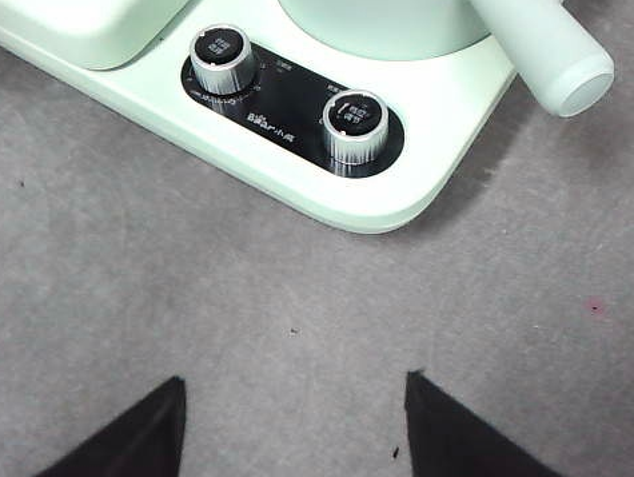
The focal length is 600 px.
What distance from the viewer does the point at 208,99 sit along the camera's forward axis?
1.094ft

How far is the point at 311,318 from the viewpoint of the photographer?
33.5 cm

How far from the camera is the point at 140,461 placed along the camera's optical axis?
0.305 ft

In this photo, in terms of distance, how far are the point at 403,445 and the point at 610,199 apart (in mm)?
189

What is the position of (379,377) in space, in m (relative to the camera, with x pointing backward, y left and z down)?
(-0.318, -0.033, 0.074)

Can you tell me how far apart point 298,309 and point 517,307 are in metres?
0.12

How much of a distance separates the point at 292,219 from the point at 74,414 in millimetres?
163

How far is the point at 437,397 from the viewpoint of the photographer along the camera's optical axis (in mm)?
108

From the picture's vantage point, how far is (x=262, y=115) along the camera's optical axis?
32.8 cm

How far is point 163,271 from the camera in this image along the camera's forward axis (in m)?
0.35

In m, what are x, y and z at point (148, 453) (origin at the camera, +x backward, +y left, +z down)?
(-0.096, 0.027, 0.035)

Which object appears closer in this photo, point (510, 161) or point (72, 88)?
point (510, 161)

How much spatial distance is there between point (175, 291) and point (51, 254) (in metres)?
0.08

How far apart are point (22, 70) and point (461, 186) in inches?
12.43

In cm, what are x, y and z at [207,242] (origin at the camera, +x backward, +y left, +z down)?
(-35.9, 6.6, 0.2)

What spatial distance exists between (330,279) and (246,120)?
0.330 feet

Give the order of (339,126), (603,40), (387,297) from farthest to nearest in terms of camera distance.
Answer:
1. (603,40)
2. (387,297)
3. (339,126)

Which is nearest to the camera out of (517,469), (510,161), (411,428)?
(517,469)

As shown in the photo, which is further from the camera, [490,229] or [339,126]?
[490,229]

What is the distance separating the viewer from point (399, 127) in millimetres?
319

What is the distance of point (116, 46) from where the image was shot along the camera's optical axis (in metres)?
0.33

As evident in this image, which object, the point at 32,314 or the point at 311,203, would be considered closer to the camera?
the point at 311,203

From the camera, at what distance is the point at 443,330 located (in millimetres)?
329
